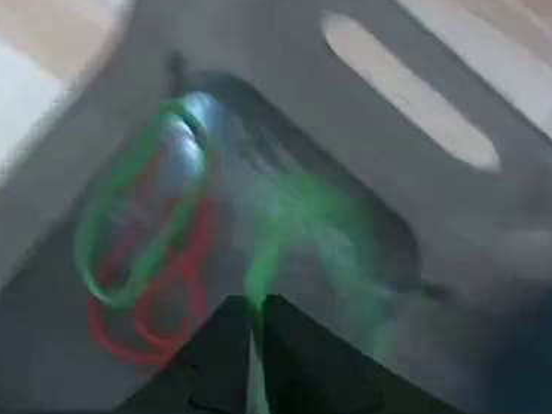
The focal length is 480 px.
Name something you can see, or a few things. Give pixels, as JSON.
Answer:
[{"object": "green band", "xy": [284, 282]}]

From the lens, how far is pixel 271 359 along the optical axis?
93mm

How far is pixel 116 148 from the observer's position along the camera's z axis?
0.589 feet

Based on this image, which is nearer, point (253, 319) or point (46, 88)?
point (253, 319)

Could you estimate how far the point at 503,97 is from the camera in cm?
20.9

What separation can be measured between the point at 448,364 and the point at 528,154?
0.090 m

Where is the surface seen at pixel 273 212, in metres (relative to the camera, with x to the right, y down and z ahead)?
(-0.002, 0.002, 0.190)

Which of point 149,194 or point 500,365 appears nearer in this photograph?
point 149,194

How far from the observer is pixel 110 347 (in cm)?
17.6

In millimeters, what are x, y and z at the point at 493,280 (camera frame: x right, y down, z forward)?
(86, 30, 205)

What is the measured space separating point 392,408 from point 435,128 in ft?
0.526

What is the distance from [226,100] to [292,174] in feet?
0.126

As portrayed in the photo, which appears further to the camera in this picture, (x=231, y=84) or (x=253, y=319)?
(x=231, y=84)

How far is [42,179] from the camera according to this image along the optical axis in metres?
0.174

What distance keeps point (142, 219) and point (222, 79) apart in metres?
0.062

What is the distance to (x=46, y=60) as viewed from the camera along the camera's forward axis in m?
0.176

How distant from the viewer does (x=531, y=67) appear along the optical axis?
0.212 meters

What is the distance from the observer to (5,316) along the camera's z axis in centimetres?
16.9
